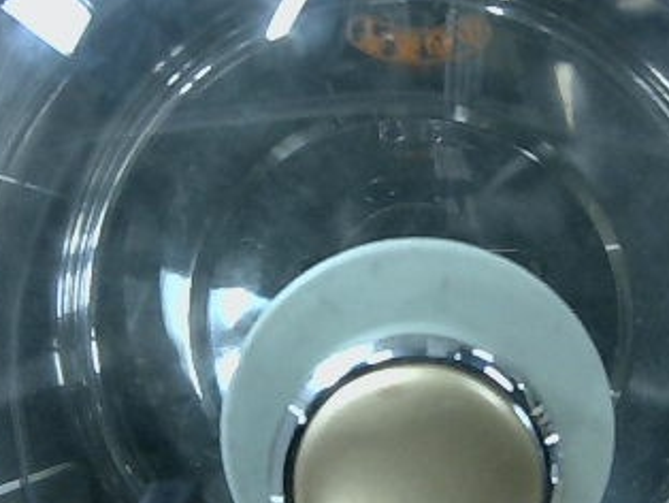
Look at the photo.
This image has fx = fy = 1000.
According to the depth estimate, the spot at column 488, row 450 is 14.3 centimetres from the camera.
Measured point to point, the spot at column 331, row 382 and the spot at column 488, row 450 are 2.6 centimetres apart.
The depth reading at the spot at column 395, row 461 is 14.5 centimetres.
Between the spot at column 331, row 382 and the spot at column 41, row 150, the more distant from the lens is the spot at column 41, row 150.
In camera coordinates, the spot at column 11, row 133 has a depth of 21.2 centimetres.
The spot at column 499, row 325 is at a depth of 15.8 centimetres.
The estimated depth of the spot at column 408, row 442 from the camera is 14.4 centimetres.
